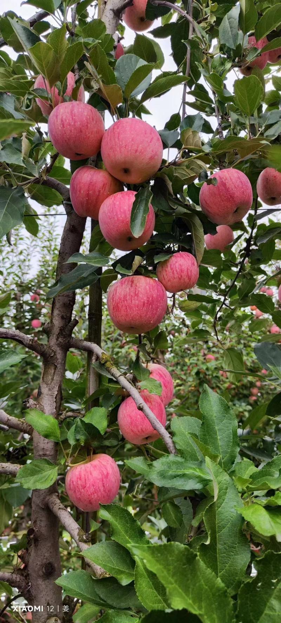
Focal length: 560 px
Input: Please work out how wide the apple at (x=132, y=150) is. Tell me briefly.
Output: Something like 3.2 inches.
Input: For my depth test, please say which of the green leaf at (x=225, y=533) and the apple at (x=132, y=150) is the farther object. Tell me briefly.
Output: The apple.
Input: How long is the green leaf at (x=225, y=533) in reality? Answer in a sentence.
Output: That's around 3.9 inches.
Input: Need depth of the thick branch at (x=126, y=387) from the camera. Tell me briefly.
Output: Looks like 25.6 inches.
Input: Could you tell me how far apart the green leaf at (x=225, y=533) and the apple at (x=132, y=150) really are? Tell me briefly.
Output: Close to 18.8 inches.
